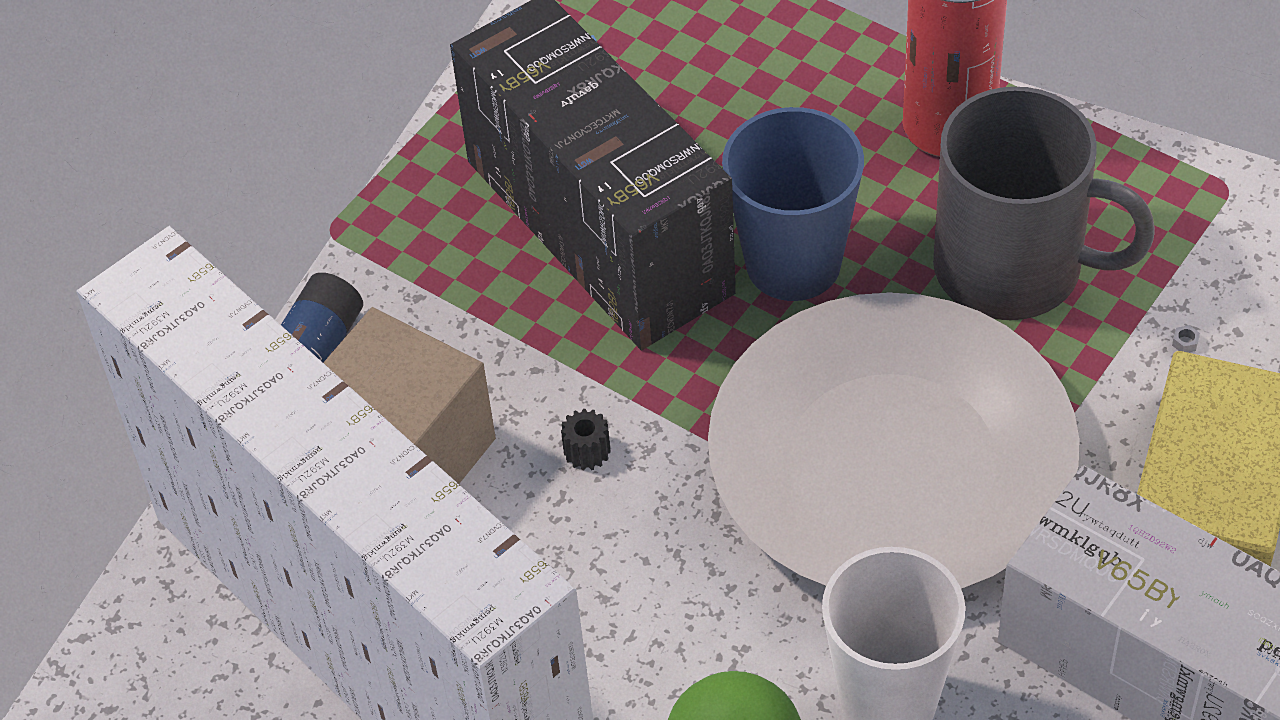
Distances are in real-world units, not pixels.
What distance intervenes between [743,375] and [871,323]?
7.8cm

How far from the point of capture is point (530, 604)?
44.16 inches

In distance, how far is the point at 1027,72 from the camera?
2.802 meters

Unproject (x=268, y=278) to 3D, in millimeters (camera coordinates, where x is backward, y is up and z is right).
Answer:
(-2688, 82, -375)

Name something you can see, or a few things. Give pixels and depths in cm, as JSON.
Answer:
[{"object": "cup", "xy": [893, 628], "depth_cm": 129.5}, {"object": "nut", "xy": [1186, 333], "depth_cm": 142.8}]

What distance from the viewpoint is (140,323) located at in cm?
122.1

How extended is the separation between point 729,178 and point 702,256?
5.3 cm

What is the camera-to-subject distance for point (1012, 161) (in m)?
1.455

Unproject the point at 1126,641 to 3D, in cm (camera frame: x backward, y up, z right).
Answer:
(-124.7, -13.2, 22.8)

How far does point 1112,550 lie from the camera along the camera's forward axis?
49.90 inches

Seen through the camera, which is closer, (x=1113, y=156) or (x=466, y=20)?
(x=1113, y=156)

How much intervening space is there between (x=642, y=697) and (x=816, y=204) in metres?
0.309

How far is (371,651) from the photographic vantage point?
1222mm

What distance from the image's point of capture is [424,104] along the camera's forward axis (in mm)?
1557

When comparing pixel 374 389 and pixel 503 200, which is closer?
pixel 374 389

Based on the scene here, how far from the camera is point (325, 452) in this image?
117.3 centimetres

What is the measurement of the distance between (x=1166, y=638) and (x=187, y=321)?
18.71 inches

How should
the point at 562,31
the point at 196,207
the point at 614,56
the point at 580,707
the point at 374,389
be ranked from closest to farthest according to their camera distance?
the point at 580,707 → the point at 374,389 → the point at 562,31 → the point at 614,56 → the point at 196,207
